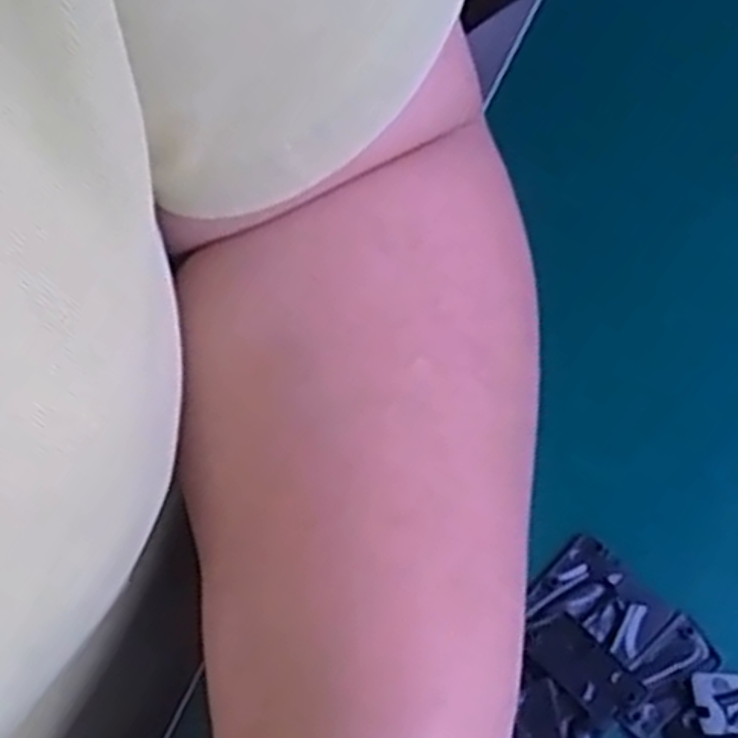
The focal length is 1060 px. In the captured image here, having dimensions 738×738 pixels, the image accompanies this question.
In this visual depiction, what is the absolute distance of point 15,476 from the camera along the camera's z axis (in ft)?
0.61

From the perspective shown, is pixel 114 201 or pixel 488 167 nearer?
pixel 114 201

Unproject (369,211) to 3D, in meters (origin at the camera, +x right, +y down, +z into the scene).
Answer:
(0.000, -0.036, 0.248)

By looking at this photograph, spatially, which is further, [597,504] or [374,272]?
[597,504]

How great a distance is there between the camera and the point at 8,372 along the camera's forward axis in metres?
0.18

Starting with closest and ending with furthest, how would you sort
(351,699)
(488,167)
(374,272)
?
(351,699)
(374,272)
(488,167)

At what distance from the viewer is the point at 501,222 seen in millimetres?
270

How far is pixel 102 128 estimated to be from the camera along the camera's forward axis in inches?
6.96

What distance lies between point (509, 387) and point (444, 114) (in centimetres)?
7.2

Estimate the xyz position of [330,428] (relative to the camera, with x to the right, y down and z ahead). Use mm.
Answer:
(-8, 13, 219)

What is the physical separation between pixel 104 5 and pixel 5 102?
0.071 feet

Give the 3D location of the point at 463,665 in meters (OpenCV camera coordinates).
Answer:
(0.017, 0.054, 0.191)

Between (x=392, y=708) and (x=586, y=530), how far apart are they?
0.428 feet

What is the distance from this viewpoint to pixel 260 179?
24.1 centimetres

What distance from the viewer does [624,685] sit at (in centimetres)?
26.6

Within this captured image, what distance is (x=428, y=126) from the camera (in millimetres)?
262

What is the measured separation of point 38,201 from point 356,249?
8.5 cm

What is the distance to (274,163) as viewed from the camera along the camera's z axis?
23.7cm

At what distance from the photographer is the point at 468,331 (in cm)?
24.3

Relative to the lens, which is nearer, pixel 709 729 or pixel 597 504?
pixel 709 729

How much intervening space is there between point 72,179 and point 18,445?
0.153ft

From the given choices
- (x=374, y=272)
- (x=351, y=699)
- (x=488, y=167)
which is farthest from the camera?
(x=488, y=167)

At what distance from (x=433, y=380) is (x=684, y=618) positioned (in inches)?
4.30
